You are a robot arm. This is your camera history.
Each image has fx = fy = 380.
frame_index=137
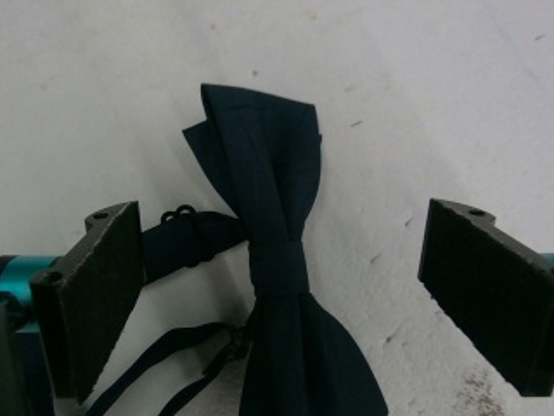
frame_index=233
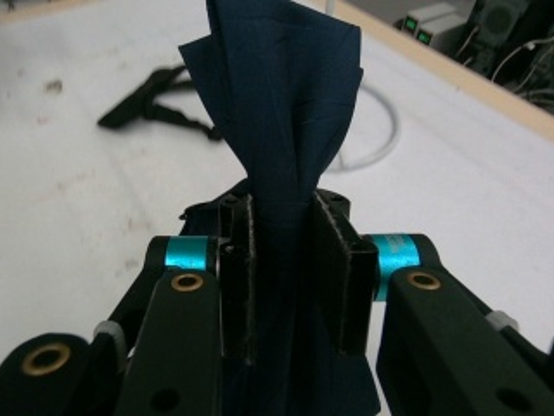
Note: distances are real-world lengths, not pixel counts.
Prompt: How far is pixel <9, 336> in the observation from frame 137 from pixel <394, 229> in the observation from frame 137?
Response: 12.5 cm.

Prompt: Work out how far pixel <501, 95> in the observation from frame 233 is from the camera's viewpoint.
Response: 41.1 cm.

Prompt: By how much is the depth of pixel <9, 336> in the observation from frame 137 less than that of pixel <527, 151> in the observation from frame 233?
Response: 27.8 cm.

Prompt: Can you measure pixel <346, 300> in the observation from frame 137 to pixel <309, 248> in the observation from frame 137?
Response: 2.3 cm.

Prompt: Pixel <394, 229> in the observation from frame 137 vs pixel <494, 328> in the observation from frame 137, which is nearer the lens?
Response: Pixel <494, 328> in the observation from frame 137.

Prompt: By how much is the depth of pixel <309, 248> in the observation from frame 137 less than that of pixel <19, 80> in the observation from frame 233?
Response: 22.6 cm.

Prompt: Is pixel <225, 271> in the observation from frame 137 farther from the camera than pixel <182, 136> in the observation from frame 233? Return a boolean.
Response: False

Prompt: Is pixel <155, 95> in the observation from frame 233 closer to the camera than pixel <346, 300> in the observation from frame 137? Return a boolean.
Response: False

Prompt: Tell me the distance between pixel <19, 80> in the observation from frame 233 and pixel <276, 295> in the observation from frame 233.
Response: 40.8 cm.

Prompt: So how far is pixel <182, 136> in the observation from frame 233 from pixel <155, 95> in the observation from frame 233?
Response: 5.5 cm.

